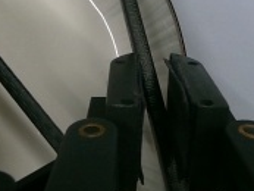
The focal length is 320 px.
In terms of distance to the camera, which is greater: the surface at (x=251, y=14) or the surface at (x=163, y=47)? The surface at (x=251, y=14).
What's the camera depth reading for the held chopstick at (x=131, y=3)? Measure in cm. 10.6 cm.
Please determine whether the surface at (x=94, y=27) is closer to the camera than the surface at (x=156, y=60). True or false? False.
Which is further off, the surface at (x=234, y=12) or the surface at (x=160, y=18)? The surface at (x=234, y=12).
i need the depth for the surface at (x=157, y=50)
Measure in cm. 10.6 cm.
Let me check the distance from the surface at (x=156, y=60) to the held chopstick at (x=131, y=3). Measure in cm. 2.1 cm.
